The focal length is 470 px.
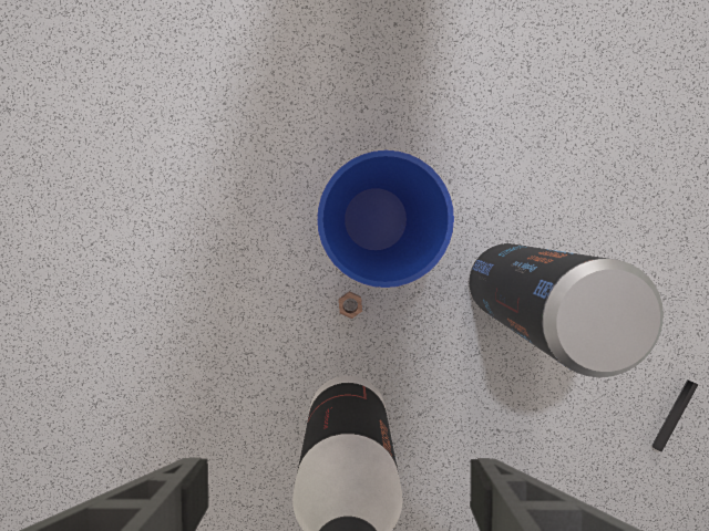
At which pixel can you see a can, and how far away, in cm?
(571,305), 19.9 cm

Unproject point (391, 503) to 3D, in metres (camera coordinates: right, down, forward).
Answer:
(0.018, 0.113, 0.221)

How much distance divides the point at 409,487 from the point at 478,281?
16.6cm

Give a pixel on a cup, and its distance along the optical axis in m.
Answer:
(386, 218), 0.324 m

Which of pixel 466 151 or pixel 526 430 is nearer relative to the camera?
pixel 466 151

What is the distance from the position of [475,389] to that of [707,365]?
171 millimetres

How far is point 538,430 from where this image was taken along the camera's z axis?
345 millimetres

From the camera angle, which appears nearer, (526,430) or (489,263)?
(489,263)

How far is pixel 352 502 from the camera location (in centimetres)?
20.7

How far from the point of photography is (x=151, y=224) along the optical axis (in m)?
0.326

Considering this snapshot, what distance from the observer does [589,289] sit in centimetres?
19.8

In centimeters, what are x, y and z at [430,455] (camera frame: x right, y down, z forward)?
(5.6, 14.1, 34.6)

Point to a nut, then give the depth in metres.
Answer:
(353, 312), 0.326 metres

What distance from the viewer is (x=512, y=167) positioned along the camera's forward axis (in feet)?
1.067

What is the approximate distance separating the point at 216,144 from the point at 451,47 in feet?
0.570

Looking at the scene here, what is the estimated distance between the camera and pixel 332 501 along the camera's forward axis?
0.684 feet

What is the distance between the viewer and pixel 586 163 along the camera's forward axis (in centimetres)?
32.6

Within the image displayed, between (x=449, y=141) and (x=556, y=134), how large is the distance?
0.075 meters

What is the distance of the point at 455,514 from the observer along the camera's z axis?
0.351 metres

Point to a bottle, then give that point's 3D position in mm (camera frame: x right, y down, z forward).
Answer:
[347, 461], at (-3, 95, 225)
